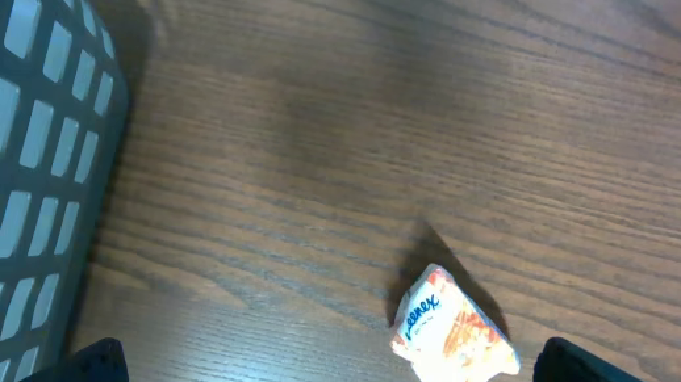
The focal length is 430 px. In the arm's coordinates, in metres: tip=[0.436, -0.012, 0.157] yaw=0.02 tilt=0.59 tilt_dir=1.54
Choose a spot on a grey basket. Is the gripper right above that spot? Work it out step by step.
Grey basket: at (17, 89)
Where the gripper would land: (318, 302)
Gap right in the image ≈ -0.108 m
Gap up in the image ≈ 0.081 m
Image right, in the arm's axes = (cos(yaw), sin(yaw)) = (cos(0.02), sin(0.02)) = (1.000, 0.020)
Image up, in the arm's axes = (-sin(yaw), cos(yaw)) = (-0.020, 1.000)
Move = gap right * image right + gap up * image up = -0.108 * (1.000, 0.020) + 0.081 * (-0.020, 1.000) = (-0.110, 0.079) m
Target = tip + move = (0.436, -0.012) + (-0.110, 0.079) = (0.326, 0.067) m
Length of the move = sqrt((-0.110)^2 + 0.079^2) = 0.135 m
Lined up (within 0.02 m)? 0.135 >= 0.02, so no
